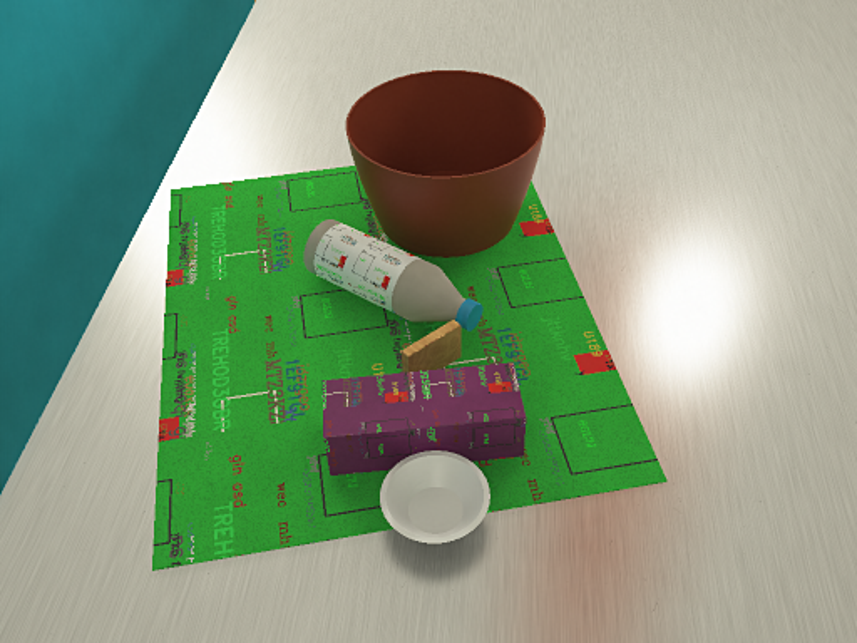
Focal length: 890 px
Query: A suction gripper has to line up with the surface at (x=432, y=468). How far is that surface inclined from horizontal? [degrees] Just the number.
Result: 52
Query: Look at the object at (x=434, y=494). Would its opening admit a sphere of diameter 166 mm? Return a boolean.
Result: false
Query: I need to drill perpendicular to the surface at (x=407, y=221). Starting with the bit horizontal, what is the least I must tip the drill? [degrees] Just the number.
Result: 14
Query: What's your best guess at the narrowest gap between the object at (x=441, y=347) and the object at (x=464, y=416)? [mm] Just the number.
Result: 28
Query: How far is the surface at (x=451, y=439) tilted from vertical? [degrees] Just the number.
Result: 0
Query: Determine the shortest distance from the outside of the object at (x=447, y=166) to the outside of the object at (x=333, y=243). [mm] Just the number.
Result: 33
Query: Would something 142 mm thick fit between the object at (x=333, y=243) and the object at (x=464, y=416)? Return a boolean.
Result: false
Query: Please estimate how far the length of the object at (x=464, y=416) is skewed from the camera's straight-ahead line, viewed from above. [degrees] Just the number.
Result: 86
